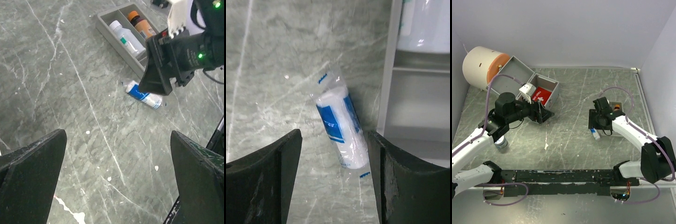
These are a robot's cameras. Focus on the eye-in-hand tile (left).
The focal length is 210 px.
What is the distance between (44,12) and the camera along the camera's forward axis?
1.563 ft

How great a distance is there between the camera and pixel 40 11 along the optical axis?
0.47 meters

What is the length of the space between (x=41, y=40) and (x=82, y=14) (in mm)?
137

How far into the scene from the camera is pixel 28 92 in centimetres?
39.4

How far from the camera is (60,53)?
452 millimetres

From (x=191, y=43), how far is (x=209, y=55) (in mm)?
33

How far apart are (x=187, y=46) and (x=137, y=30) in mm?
238

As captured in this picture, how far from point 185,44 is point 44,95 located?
26.5cm

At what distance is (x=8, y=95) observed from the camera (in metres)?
0.38

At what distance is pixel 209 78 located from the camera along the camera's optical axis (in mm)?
613

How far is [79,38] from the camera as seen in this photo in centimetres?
48.8

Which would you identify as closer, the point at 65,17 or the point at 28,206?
the point at 28,206

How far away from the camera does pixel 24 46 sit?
0.43 m

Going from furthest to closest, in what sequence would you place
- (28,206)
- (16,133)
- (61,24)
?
(61,24) > (16,133) > (28,206)

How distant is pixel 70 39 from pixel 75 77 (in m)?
0.10

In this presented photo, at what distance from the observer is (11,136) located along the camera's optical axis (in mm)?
356

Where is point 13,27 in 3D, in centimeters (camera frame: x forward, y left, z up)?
(43.4, 19.7, 17.0)

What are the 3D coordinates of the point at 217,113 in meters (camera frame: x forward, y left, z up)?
(0.571, -0.295, -0.004)

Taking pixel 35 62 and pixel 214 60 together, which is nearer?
pixel 214 60

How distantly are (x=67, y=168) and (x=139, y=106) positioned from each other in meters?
0.21

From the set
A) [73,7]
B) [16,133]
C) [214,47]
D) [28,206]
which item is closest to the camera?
[28,206]

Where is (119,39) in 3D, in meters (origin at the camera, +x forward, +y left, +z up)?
(0.489, -0.017, 0.169)
